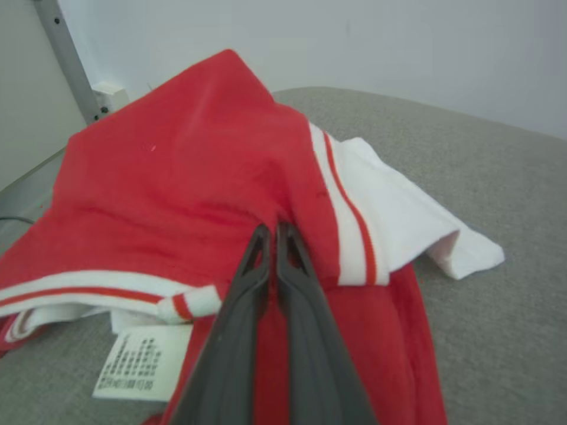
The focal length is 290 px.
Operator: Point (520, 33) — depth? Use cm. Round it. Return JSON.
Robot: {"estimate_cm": 35}
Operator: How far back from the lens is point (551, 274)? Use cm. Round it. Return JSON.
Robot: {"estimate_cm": 13}
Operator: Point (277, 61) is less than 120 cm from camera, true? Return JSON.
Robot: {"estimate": true}
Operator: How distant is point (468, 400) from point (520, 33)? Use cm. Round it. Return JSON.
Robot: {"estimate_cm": 44}
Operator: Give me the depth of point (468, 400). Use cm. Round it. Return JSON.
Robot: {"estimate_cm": 10}
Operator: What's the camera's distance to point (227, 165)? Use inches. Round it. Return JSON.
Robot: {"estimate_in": 5}
